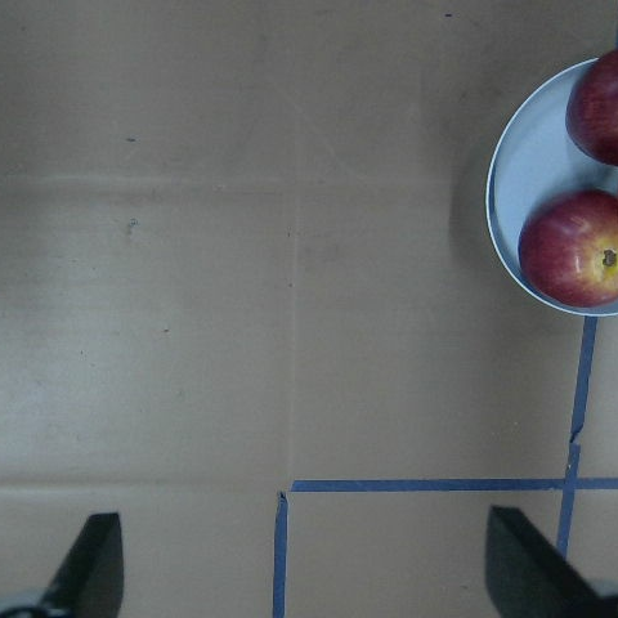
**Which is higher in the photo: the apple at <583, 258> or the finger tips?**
the apple at <583, 258>

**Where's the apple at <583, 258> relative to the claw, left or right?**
right

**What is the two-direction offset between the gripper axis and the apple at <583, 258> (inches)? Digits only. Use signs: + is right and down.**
[7.8, -2.7]

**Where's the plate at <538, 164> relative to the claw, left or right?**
right

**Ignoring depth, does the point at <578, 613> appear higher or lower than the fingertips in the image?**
lower

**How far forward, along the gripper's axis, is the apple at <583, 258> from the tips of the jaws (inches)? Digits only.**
9.2

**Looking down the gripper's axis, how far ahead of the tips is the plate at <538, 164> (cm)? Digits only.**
29.0

